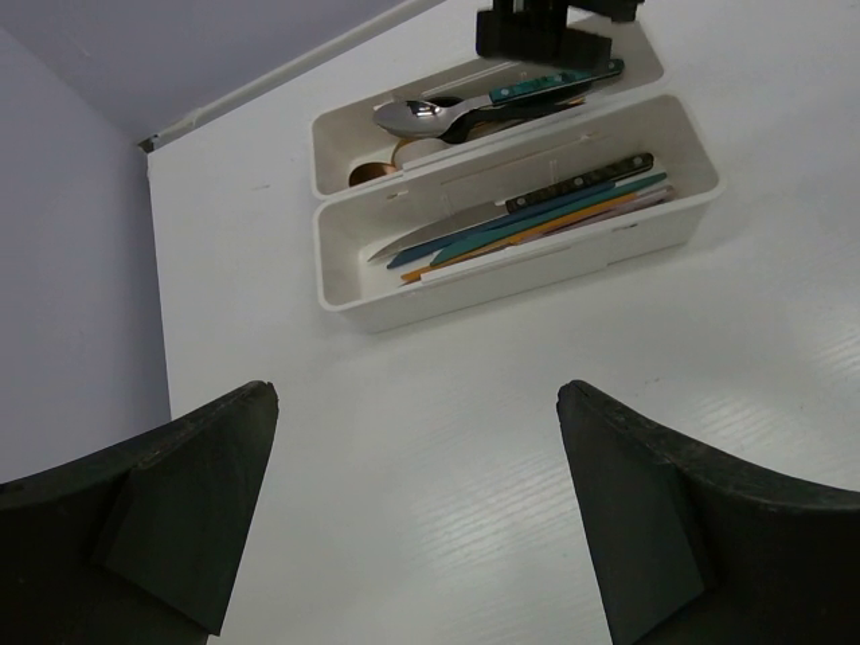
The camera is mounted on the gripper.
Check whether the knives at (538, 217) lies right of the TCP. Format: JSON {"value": true}
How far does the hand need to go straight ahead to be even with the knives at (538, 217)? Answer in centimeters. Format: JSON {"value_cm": 24.5}
